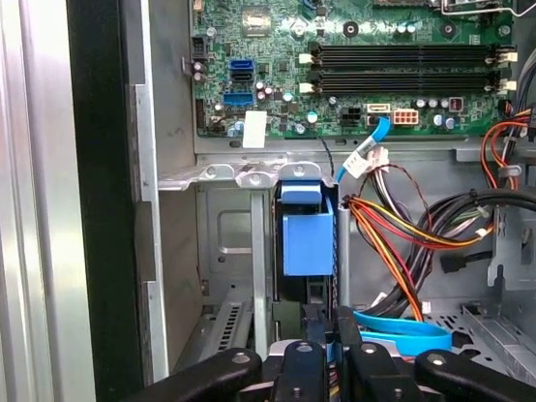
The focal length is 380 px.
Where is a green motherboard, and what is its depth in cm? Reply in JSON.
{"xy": [317, 31], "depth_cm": 28.8}
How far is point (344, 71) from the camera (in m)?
0.291
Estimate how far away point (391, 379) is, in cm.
9.3
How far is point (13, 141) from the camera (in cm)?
30.9
